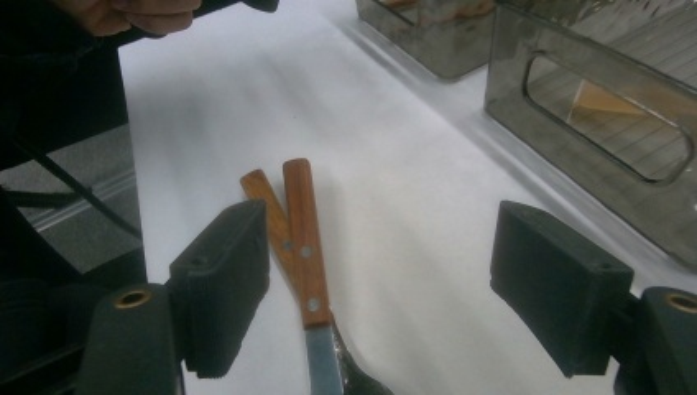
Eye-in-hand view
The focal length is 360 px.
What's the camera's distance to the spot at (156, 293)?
about 6.5 cm
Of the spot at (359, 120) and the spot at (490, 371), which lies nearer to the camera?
the spot at (490, 371)
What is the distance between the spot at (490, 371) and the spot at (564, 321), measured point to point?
about 9.6 cm
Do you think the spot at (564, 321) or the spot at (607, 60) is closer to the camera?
the spot at (564, 321)
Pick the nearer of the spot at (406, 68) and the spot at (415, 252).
the spot at (415, 252)
